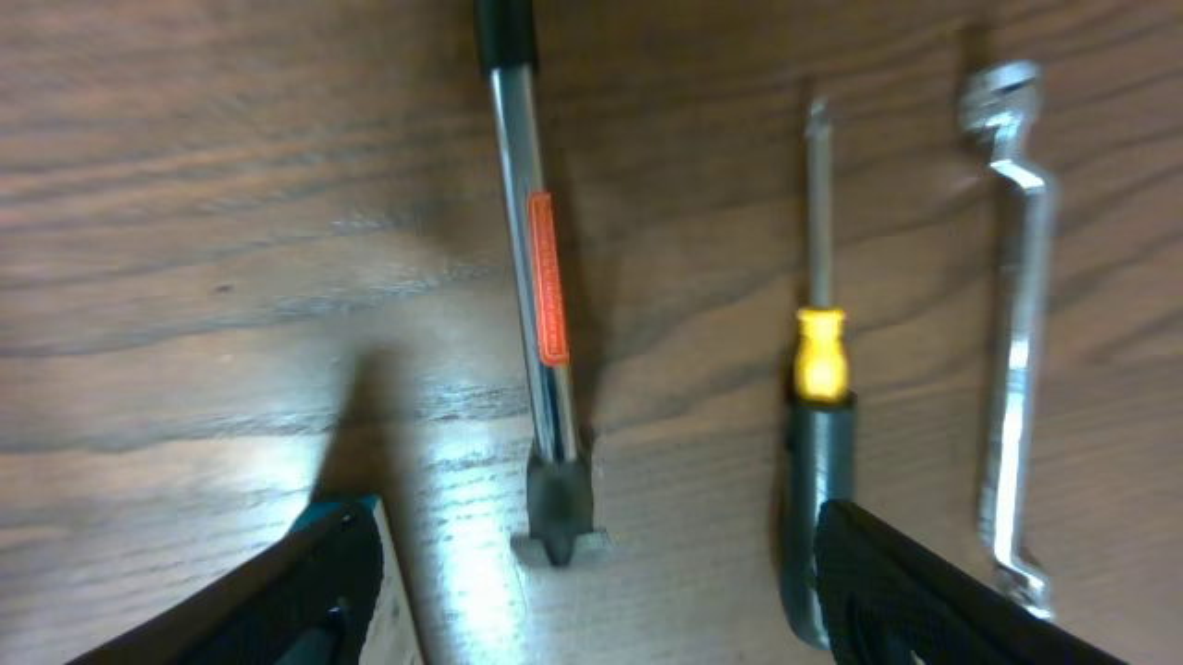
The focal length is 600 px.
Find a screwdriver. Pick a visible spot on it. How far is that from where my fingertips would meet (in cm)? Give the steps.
Where the fingertips would meet: pixel (584, 550), depth: about 9.5 cm
Screwdriver: pixel (819, 483), depth: about 15.5 cm
Forward = object depth - fingertip depth = 15.5 - 9.5 = 6.0 cm
Right of the fingertips: about 6.1 cm
Down from the fingertips: about 0.5 cm
Distance = sqrt(forward^2 + right^2 + down^2) = sqrt(6.0^2 + 6.1^2 + 0.5^2) = 8.6 cm
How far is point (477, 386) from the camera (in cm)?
15.5
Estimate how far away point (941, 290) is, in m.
0.163
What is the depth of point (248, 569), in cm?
6.9
